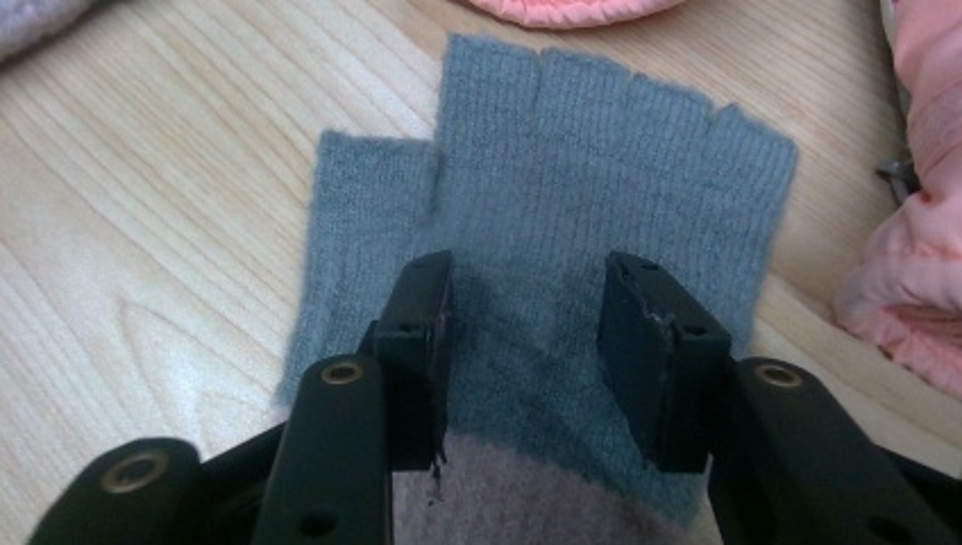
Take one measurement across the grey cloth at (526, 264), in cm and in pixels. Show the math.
True size ≈ 10.1 cm
Opposite edges: (477, 434), (588, 58)
Size in pixels = √((588 - 477)² + (434 - 58)²) = 392 px
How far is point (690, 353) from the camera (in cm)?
6.9
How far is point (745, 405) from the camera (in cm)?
6.2
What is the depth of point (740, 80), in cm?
13.8
